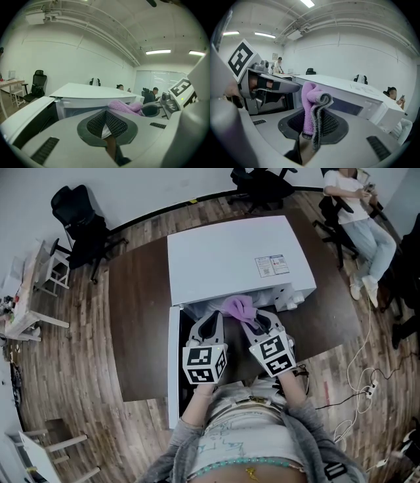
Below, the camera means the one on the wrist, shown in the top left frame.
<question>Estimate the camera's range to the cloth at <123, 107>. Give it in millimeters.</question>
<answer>113 millimeters.</answer>
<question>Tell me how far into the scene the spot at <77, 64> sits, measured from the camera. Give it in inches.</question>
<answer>58.7 inches.</answer>
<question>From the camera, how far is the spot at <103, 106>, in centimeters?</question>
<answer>15.5 centimeters.</answer>
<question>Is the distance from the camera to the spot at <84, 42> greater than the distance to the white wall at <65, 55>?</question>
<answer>Yes.</answer>
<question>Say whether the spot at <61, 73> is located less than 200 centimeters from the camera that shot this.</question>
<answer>Yes.</answer>
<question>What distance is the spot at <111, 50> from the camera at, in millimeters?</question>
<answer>2166 millimeters.</answer>
